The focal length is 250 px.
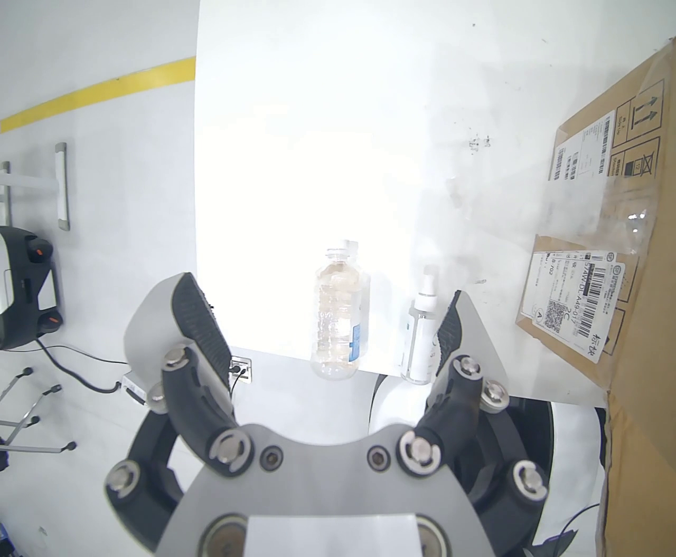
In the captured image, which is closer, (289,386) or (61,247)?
(289,386)

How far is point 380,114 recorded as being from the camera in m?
0.313

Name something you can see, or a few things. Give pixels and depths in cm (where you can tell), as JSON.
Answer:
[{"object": "clear bottle", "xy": [338, 317]}, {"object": "spray bottle", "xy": [423, 327], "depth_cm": 30.6}]

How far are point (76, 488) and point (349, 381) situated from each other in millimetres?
2417

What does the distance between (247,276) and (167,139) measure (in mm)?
1143

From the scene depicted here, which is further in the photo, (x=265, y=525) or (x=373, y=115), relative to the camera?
(x=373, y=115)

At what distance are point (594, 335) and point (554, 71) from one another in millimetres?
295

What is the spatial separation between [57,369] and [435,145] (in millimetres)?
2425

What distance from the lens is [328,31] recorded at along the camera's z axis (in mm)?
310

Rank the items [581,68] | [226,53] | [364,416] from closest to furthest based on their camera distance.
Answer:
1. [581,68]
2. [226,53]
3. [364,416]

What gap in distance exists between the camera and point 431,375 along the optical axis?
0.322 metres

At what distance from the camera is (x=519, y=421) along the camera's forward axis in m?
0.673

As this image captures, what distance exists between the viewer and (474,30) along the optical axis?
0.880 ft

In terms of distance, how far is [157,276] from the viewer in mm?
1218

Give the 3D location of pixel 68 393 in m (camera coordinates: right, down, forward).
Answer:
(-1.737, 0.753, 1.544)

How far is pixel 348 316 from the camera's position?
0.330 metres

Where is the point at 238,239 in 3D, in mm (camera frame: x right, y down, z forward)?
(-143, -66, 395)

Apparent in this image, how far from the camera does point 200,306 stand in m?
0.111
